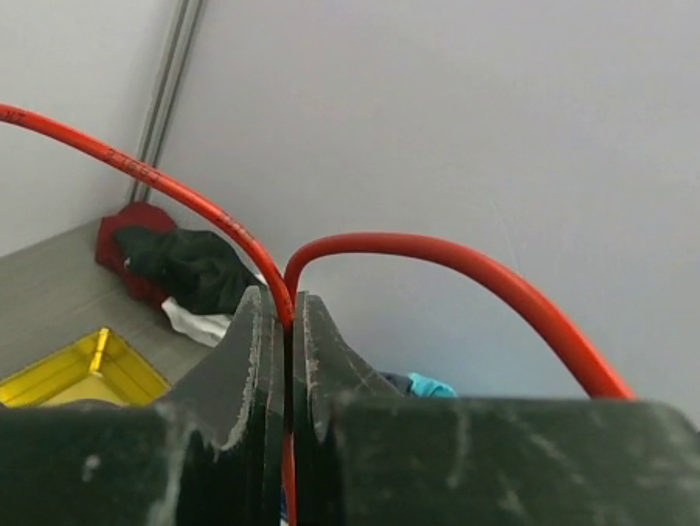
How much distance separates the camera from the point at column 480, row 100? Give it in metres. 0.726 m
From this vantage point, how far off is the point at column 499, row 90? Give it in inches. 28.1 in
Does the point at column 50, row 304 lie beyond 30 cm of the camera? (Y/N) Y
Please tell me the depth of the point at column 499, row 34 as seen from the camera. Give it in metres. 0.689 m
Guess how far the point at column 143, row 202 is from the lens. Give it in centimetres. 102.3 cm
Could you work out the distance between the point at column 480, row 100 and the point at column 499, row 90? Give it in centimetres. 2.4 cm
